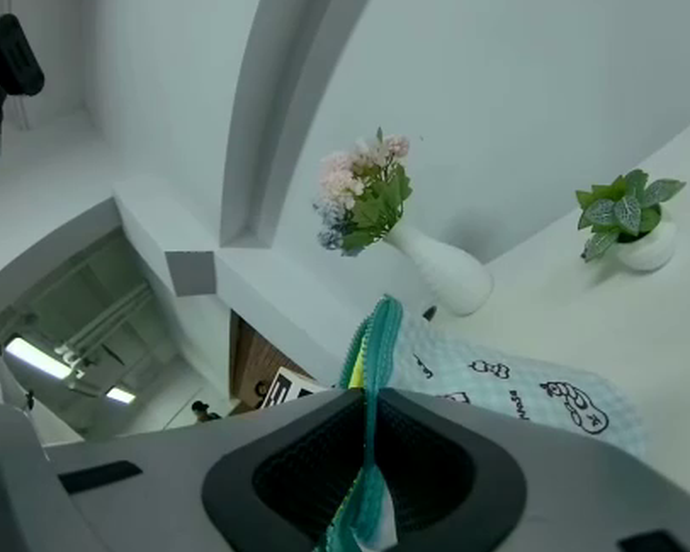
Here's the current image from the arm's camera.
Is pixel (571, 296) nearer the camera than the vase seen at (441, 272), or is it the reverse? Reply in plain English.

pixel (571, 296)

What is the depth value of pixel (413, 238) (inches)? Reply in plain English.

16.0 inches from the camera.

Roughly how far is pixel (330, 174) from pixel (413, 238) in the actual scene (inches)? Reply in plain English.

Close to 6.6 inches.

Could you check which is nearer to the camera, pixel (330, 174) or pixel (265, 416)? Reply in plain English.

Pixel (265, 416), I think.

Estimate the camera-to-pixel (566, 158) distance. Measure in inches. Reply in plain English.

The depth is 15.0 inches.

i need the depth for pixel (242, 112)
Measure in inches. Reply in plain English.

The camera is 23.2 inches from pixel (242, 112).

